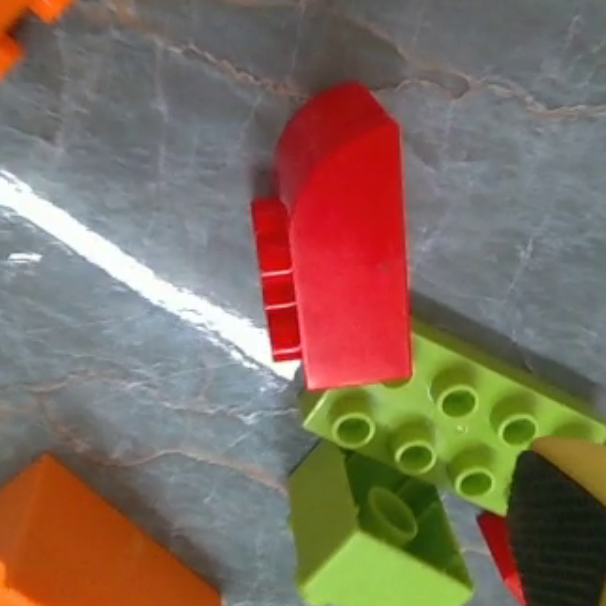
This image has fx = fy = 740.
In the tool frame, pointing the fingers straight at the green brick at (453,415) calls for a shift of 46 mm right and 37 mm down.
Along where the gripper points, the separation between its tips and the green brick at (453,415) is 51 mm.
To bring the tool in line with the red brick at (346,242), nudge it right.
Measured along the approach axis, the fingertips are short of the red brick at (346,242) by 37 mm.
